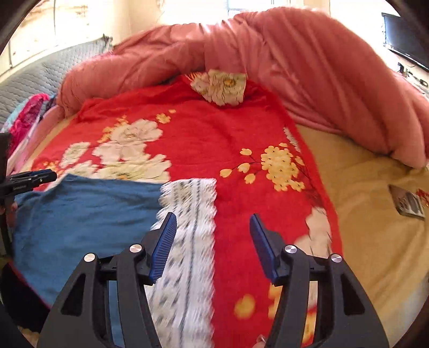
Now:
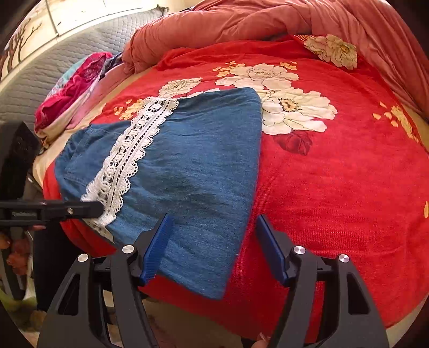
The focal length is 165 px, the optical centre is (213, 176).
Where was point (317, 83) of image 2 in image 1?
[176, 139]
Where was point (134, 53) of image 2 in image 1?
[63, 99]
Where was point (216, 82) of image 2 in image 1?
[93, 151]
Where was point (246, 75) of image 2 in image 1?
[117, 140]
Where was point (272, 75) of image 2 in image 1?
[136, 137]
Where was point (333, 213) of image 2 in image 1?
hidden
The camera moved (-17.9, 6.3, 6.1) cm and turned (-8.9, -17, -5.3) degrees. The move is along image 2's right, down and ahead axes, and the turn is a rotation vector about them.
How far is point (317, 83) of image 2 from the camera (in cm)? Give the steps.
In image 1: (176, 139)
Lens distortion: too large to triangulate
Depth ≈ 23.6 cm
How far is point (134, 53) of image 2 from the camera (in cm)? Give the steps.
In image 1: (63, 99)
Lens distortion: too large to triangulate
Depth ≈ 61.1 cm
